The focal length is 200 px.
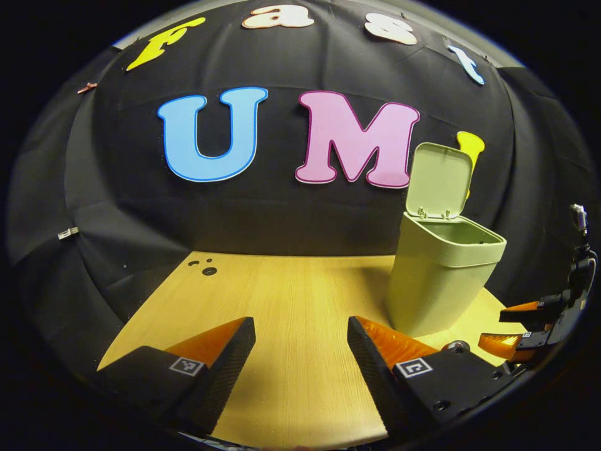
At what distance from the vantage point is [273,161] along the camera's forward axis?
49.6 cm

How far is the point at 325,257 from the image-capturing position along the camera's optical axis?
734 mm

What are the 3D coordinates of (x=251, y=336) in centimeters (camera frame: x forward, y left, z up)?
(13.3, 3.9, -9.9)

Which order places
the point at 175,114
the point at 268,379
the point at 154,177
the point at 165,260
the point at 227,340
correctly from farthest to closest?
the point at 165,260 > the point at 154,177 > the point at 175,114 > the point at 268,379 > the point at 227,340

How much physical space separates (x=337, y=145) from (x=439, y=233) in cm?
37.5

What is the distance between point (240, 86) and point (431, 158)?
51.4 cm

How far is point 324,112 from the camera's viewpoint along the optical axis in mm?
435

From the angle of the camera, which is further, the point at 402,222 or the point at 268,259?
the point at 268,259

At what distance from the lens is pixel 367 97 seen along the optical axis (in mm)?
419

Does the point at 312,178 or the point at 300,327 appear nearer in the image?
the point at 300,327

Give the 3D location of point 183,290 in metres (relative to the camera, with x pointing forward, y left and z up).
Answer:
(0.493, 0.348, -0.216)

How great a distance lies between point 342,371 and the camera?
10.91 inches

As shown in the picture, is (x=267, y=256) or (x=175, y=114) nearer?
(x=175, y=114)

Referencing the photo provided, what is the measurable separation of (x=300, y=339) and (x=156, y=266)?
0.64 m

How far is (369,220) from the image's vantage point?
1.987 ft

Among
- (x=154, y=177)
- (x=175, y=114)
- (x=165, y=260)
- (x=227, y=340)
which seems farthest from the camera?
(x=165, y=260)

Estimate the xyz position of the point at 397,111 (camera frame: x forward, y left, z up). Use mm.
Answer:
(437, -278, 371)

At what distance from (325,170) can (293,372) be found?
537 millimetres

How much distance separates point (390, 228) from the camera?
0.62m

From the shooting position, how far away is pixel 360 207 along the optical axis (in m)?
0.59

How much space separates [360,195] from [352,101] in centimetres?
31.1

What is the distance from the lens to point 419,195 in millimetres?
408

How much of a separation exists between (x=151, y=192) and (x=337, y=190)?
1.892ft
